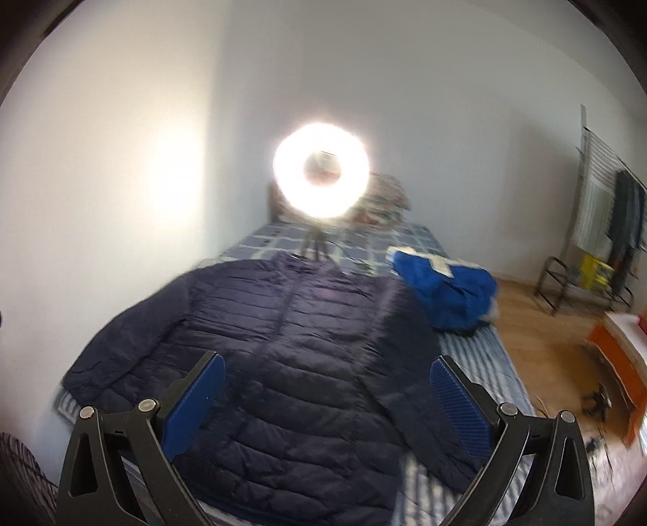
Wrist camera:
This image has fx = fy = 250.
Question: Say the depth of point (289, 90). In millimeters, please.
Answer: Roughly 1218 mm.

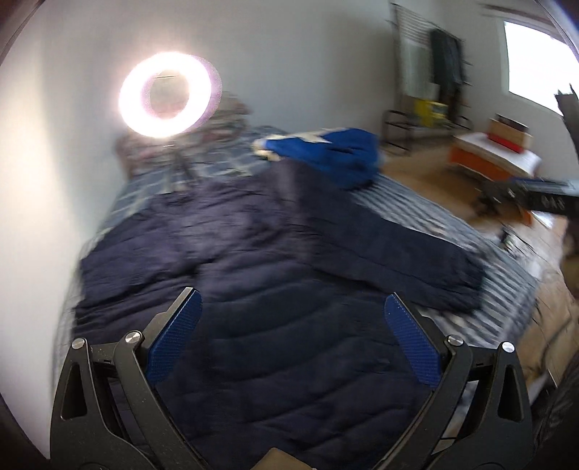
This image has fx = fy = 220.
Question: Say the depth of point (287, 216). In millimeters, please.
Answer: Roughly 425 mm.

